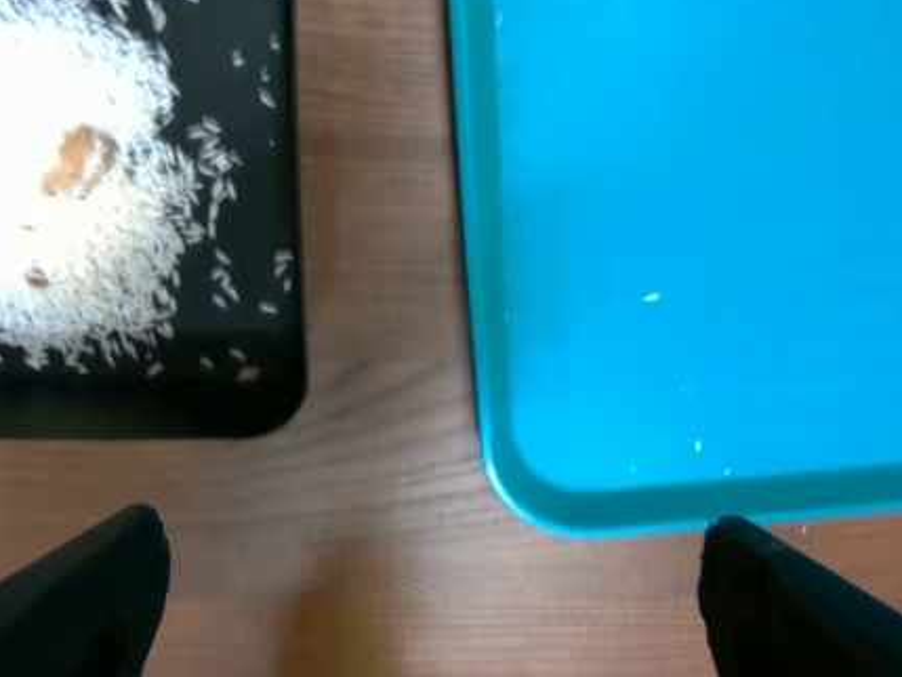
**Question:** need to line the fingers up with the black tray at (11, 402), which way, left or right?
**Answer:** Going by the photo, left.

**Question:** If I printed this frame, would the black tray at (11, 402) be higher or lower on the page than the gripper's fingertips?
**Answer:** In the frame, the black tray at (11, 402) appears higher than the gripper's fingertips.

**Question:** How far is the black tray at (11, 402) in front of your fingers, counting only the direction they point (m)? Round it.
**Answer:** 0.16 m or so.

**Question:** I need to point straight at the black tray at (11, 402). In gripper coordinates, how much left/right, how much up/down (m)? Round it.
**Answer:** The gripper should go 0.17 m to the left and 0.09 m down.

